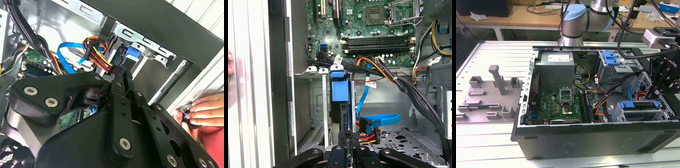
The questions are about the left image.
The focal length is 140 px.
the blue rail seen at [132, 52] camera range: 0.168 m
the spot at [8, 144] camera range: 0.345 m
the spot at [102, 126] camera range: 0.076 m
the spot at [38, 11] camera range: 0.224 m
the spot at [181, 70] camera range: 0.172 m
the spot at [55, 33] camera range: 0.301 m
